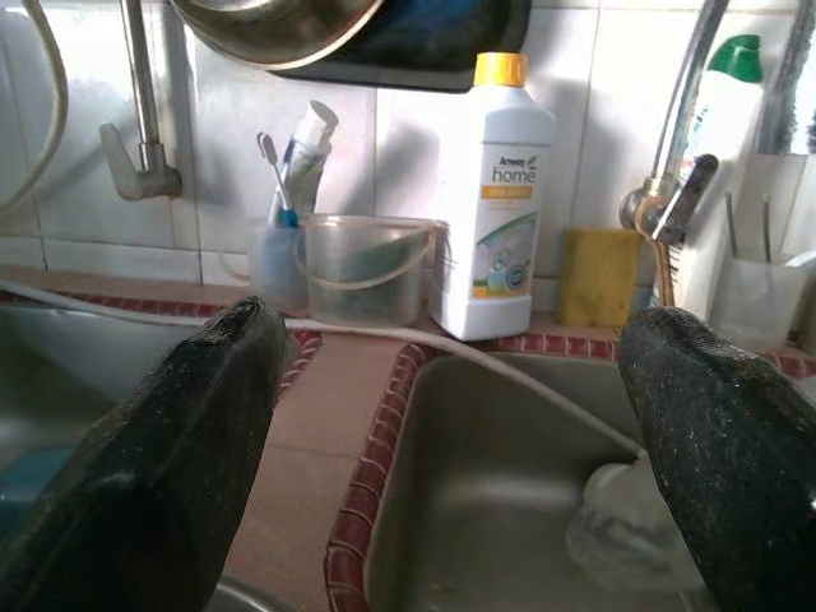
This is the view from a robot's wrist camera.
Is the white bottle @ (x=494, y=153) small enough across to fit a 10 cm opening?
yes
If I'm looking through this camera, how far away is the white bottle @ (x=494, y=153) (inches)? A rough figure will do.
Its depth is about 15 in.
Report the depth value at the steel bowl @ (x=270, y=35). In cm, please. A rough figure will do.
Around 42 cm.
